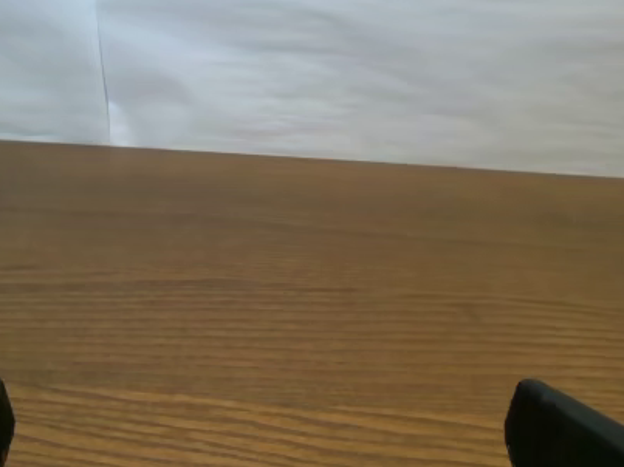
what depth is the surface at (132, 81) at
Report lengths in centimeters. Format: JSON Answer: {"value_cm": 58.1}
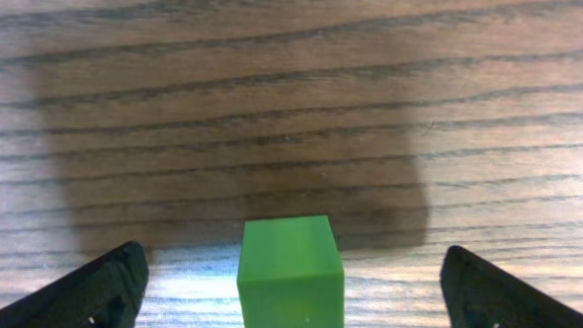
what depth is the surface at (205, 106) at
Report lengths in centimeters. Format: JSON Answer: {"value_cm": 9.1}
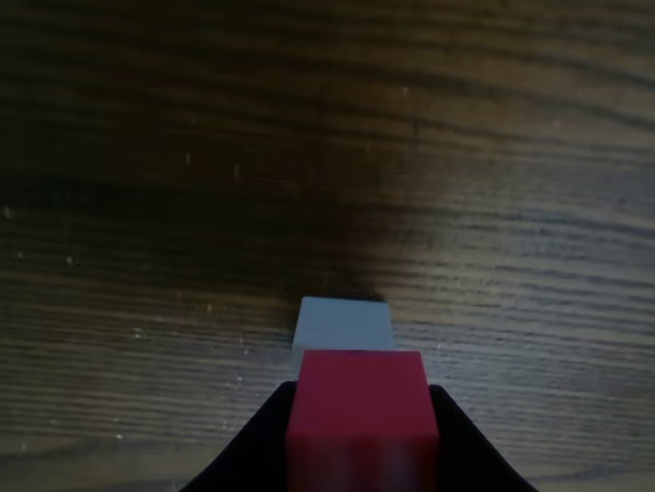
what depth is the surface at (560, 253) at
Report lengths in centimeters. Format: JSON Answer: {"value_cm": 12.6}
